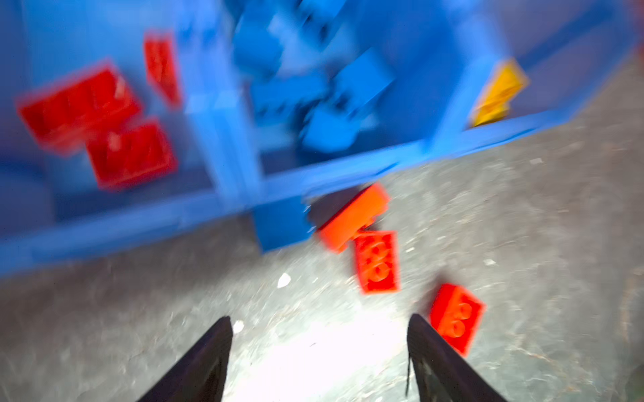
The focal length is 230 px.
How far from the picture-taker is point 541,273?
0.253 m

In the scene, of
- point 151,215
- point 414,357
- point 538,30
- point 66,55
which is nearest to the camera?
point 414,357

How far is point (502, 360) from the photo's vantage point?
22.8 centimetres

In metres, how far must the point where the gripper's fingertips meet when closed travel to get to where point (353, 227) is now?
0.097

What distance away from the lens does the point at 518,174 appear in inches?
10.54

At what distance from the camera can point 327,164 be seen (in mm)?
161

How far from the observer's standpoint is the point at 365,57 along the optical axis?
186 millimetres

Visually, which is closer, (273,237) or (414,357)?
(414,357)

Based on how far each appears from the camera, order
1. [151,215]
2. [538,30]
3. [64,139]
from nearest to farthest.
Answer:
[151,215] < [64,139] < [538,30]

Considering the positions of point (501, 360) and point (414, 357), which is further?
point (501, 360)

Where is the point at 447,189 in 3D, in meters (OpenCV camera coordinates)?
(0.138, -0.009, 0.244)

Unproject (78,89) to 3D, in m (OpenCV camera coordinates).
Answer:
(-0.176, -0.074, 0.164)

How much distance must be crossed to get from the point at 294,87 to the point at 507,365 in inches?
12.82

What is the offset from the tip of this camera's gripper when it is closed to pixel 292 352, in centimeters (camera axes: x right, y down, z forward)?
(-2.2, 7.1, 9.4)

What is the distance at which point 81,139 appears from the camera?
6.59 inches

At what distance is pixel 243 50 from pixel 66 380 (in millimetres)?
270

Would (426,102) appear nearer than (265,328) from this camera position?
Yes

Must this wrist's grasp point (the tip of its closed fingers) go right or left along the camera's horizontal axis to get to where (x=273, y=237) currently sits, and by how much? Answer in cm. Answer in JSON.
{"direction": "left", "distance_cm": 3.4}

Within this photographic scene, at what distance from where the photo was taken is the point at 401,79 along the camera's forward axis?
0.184 metres

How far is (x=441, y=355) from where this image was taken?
2.79 inches

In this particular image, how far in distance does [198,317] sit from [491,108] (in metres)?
0.319

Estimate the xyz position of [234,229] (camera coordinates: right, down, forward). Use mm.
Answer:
(-73, 25, 194)

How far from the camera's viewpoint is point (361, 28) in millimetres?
218

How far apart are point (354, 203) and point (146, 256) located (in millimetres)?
171

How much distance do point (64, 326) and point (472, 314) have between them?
32.6 cm

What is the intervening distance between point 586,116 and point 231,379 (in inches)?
20.03

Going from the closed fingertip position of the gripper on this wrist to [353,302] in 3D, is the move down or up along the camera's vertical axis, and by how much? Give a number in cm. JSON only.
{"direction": "down", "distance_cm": 3.8}
